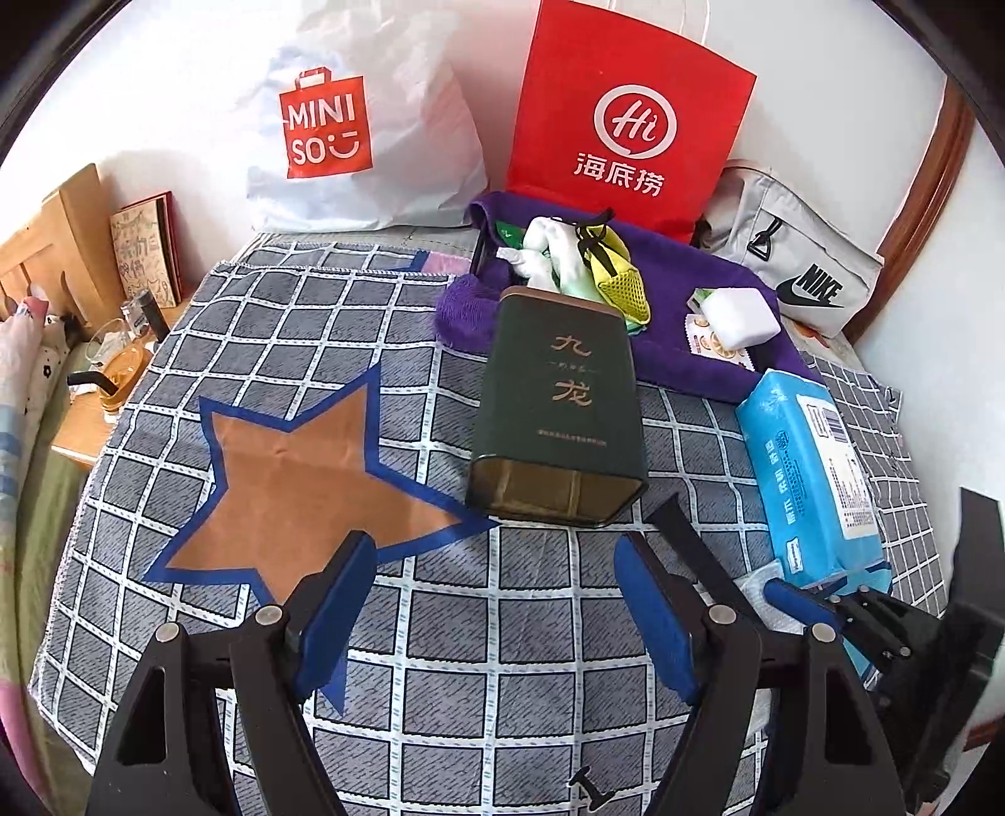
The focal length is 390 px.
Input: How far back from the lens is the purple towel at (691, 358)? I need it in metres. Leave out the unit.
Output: 0.25
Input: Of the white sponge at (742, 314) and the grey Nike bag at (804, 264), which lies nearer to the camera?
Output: white sponge
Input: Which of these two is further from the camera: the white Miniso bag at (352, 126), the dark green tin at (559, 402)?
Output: white Miniso bag
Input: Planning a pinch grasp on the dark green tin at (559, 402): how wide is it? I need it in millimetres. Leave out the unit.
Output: 78
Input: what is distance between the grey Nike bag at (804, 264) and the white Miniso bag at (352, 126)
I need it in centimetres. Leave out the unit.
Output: 52
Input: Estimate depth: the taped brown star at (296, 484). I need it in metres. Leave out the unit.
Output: 0.19
